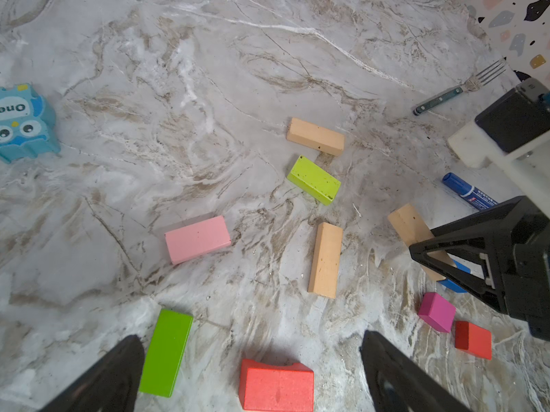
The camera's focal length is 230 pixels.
Grasp planning: width of the tan block at (323,282)?
A. 0.014 metres
B. 0.030 metres
-> B
How far are the tan block at (323,282) and the magenta cube at (437,309) from each other?
A. 0.098 metres
B. 0.069 metres
C. 0.140 metres
-> C
longest dimension the tan block at (323,282)
A. 0.074 metres
B. 0.135 metres
-> A
I'd like to know which is nearer the camera: the orange-red cube at (472,336) or the lime-green block at (165,354).
A. the lime-green block
B. the orange-red cube
-> A
